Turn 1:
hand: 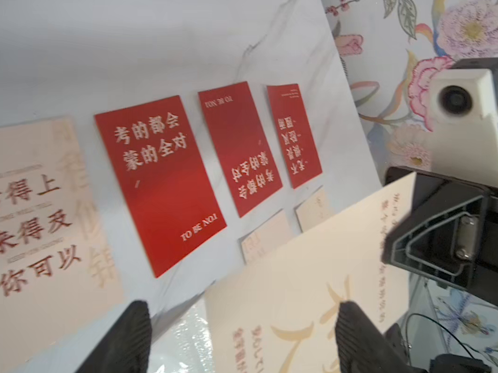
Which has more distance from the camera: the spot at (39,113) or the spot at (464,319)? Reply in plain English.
The spot at (464,319) lies farther out.
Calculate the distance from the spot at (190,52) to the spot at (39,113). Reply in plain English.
Best guess: 172 mm.
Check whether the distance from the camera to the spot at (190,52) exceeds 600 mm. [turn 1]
No.
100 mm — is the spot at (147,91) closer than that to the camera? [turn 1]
No.
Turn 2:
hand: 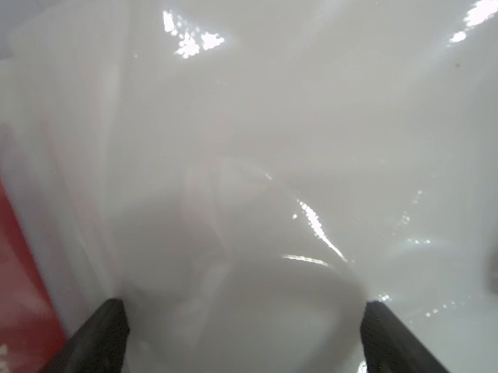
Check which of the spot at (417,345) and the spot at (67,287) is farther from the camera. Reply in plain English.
The spot at (67,287) is farther.
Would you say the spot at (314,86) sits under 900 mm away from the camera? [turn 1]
Yes.
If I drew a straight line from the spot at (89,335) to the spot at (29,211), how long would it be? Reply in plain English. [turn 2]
Close to 40 mm.
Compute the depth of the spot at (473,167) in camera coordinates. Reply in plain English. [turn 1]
221 mm from the camera.
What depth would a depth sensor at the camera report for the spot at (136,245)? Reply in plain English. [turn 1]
Roughly 279 mm.
